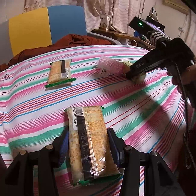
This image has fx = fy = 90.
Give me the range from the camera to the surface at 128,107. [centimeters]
That's 16.5 cm.

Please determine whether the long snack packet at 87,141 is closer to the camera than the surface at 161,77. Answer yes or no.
Yes.

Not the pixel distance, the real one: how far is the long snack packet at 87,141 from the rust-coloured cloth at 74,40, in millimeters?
About 602 mm.

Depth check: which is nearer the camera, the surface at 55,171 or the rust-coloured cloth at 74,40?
The surface at 55,171, I think.

